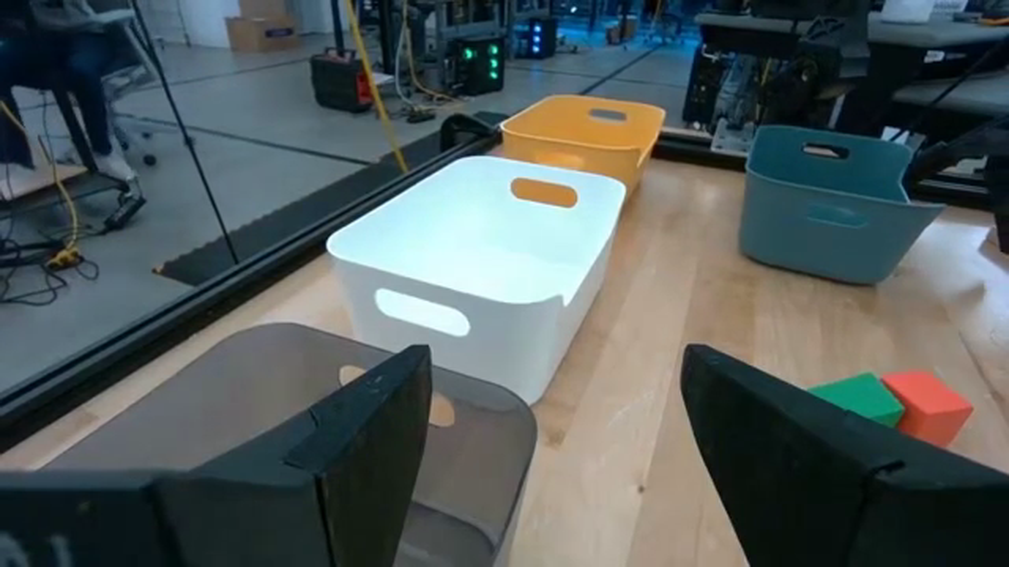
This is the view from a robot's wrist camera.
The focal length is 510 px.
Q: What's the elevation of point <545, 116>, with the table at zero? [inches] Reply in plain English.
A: It's 2.4 inches up.
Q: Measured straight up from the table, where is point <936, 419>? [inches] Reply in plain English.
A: Its height is 0.9 inches.
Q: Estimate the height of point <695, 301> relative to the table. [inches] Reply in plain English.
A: It's 0.0 inches up.
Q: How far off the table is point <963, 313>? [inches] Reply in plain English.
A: Its height is 0.0 inches.
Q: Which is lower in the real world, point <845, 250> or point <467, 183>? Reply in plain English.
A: It's point <845, 250>.
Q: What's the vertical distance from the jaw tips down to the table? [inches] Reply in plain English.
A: The drop is 5.5 inches.
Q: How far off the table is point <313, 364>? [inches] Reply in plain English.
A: It's 2.6 inches up.
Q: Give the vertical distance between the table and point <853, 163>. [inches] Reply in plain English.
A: It's 2.0 inches up.
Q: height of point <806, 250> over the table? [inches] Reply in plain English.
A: It's 0.7 inches up.
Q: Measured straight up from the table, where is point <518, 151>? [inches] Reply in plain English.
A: Its height is 2.4 inches.
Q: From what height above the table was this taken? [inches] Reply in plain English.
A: The camera is at 8.4 inches.
